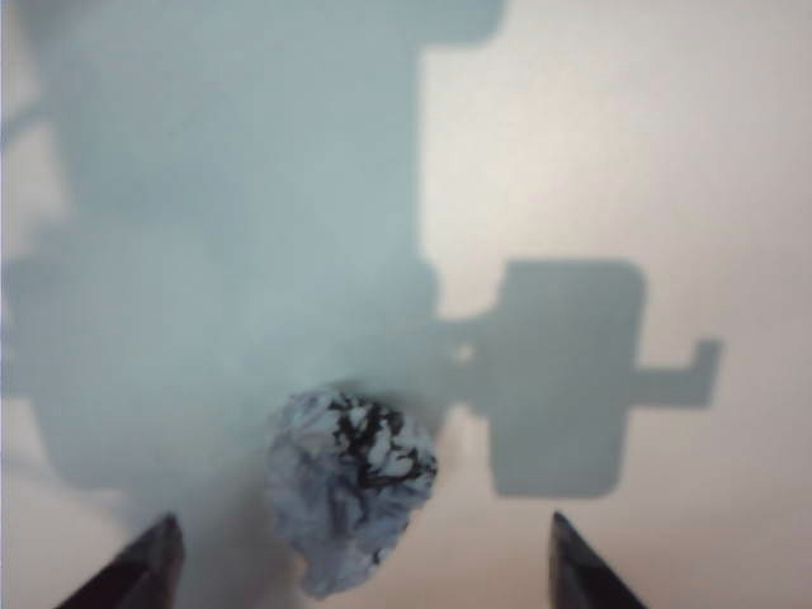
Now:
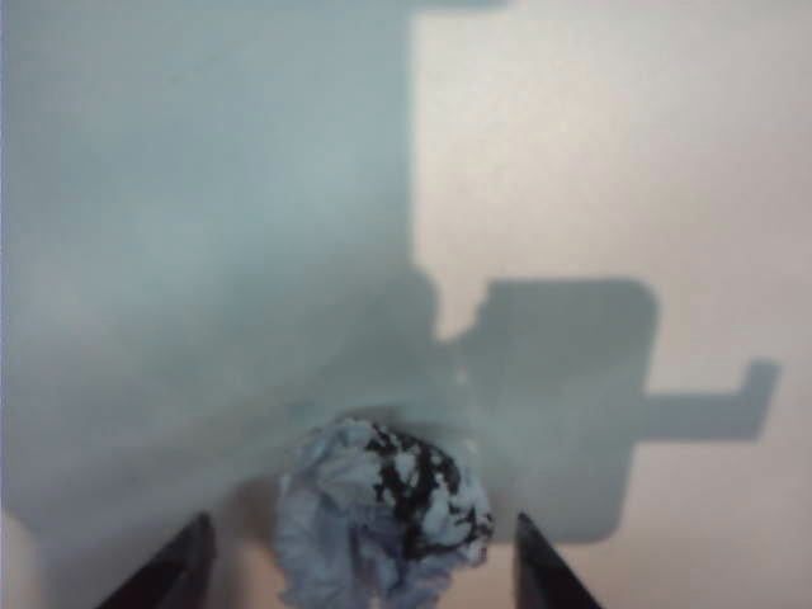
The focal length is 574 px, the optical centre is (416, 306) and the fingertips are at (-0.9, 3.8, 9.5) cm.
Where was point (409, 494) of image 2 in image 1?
[359, 436]
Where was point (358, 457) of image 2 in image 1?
[323, 414]
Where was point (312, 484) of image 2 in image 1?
[291, 440]
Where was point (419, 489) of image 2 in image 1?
[367, 432]
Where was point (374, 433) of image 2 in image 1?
[339, 397]
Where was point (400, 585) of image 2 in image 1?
[364, 519]
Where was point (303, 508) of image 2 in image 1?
[286, 462]
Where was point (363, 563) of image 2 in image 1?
[337, 506]
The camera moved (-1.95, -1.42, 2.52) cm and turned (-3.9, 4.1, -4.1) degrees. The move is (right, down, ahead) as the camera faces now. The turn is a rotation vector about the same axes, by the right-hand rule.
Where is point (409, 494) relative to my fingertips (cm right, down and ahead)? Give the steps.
Same point in image 1: (359, 436)
Lens distortion: small
Without the rotation = (359, 436) rotated by (3.9, -4.1, 4.1) degrees = (310, 391)
Shift in y = 391 - 494 = -103 px
Pixels from centre = 391 - 306 = 85 px
Depth = (focal length * move down - pixels from centre * move ahead) / shift = (574 * (-1.42) - 85 * 2.52) / (-103) = (-815.08 - 214.2) / (-103) = -1029.28 / (-103) = 10.0 cm
Right of the camera = (x - centre x) * depth / focal length = (409 - 416) * 10.0 / 574 = -0.1 cm
Down from the camera = (y - centre y) * depth / focal length = (494 - 306) * 10.0 / 574 = 3.3 cm
Offset = (right, down, depth) - fingertips = (-0.1, 3.3, 10.0) - (-0.9, 3.8, 9.5) = (0.8, -0.5, 0.5) cm
Between the fingers? maybe
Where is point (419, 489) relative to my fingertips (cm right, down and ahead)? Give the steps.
Same point in image 1: (367, 432)
Lens distortion: small
Without the rotation = (367, 432) rotated by (3.9, -4.1, 4.1) degrees = (319, 387)
Shift in y = 387 - 489 = -102 px
Pixels from centre = 387 - 306 = 81 px
Depth = (focal length * move down - pixels from centre * move ahead) / shift = (574 * (-1.42) - 81 * 2.52) / (-102) = (-815.08 - 204.12) / (-102) = -1019.2 / (-102) = 10.0 cm
Right of the camera = (x - centre x) * depth / focal length = (419 - 416) * 10.0 / 574 = 0.1 cm
Down from the camera = (y - centre y) * depth / focal length = (489 - 306) * 10.0 / 574 = 3.2 cm
Offset = (right, down, depth) - fingertips = (0.1, 3.2, 10.0) - (-0.9, 3.8, 9.5) = (1.0, -0.6, 0.5) cm
Between the fingers? maybe
